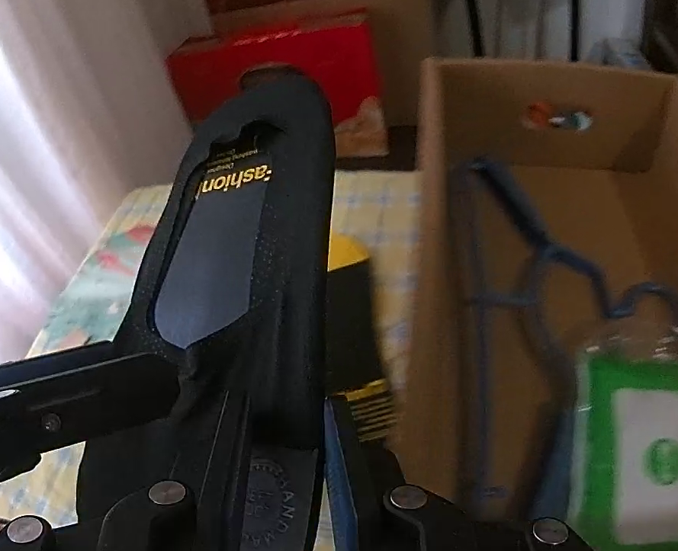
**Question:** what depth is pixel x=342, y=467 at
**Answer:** Looks like 8.4 cm.

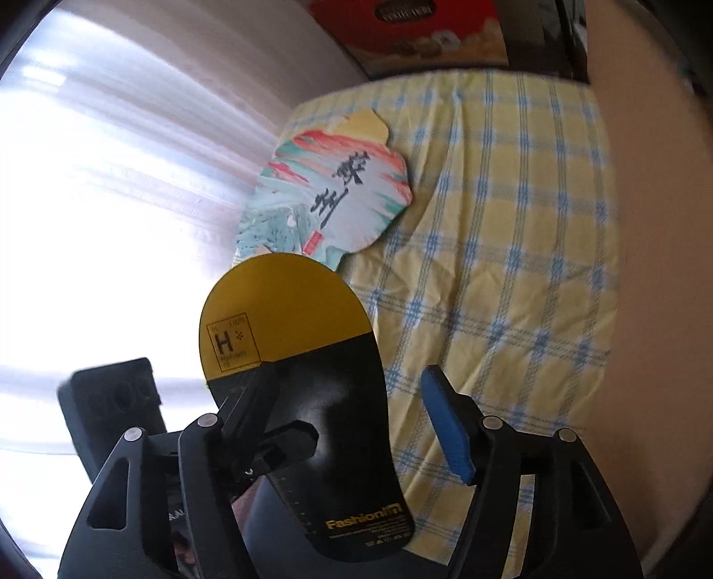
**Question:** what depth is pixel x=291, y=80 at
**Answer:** Looks like 32.3 cm.

